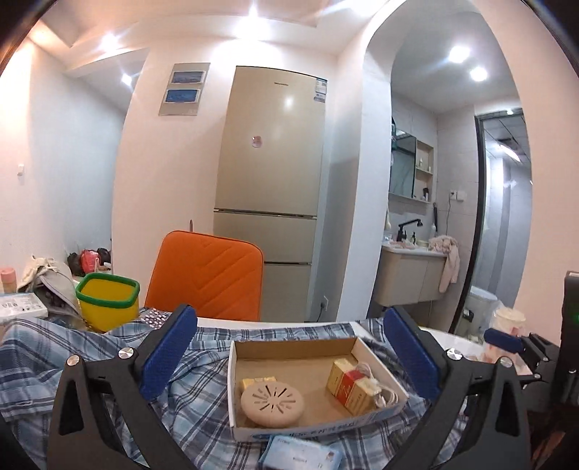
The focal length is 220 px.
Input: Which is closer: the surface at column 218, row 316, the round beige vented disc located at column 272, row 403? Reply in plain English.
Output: Looks like the round beige vented disc located at column 272, row 403.
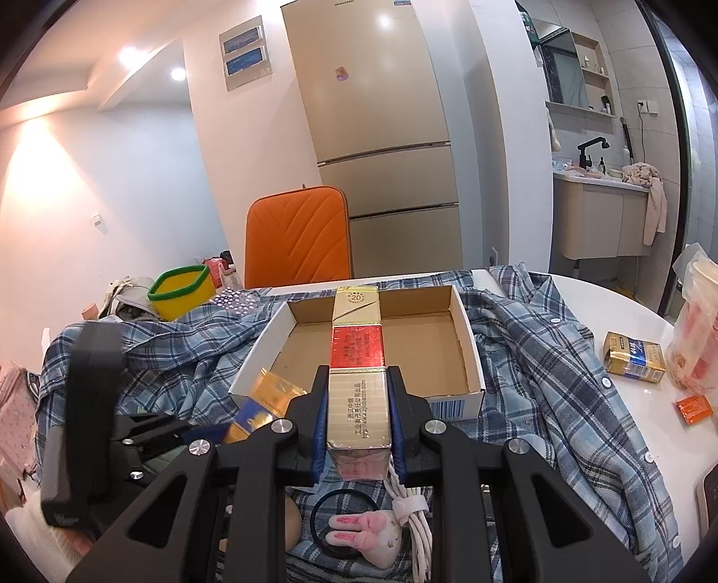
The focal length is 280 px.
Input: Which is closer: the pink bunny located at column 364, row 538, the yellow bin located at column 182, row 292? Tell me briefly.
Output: Looks like the pink bunny.
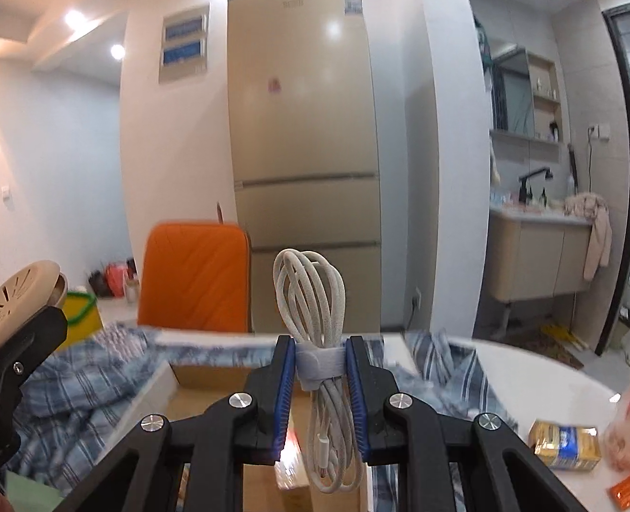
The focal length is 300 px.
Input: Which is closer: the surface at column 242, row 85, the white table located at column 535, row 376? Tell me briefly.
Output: Looks like the white table located at column 535, row 376.
